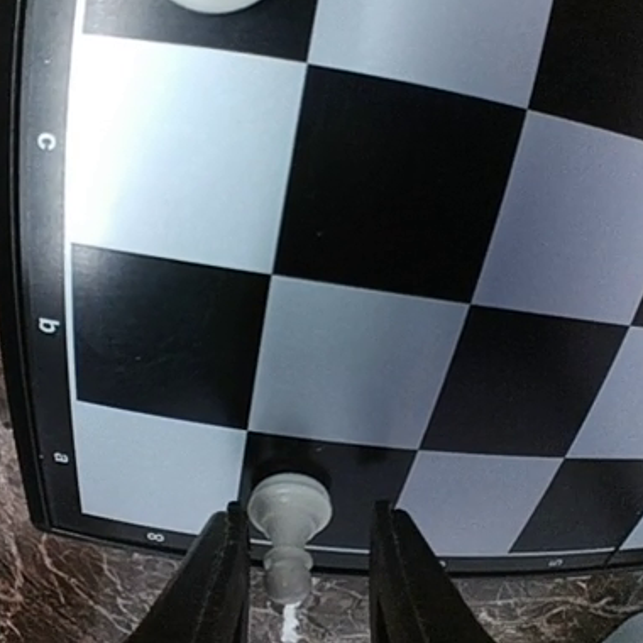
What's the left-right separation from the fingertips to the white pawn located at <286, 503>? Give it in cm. That's 0.4 cm left.
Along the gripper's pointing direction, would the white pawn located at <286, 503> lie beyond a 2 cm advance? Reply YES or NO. NO
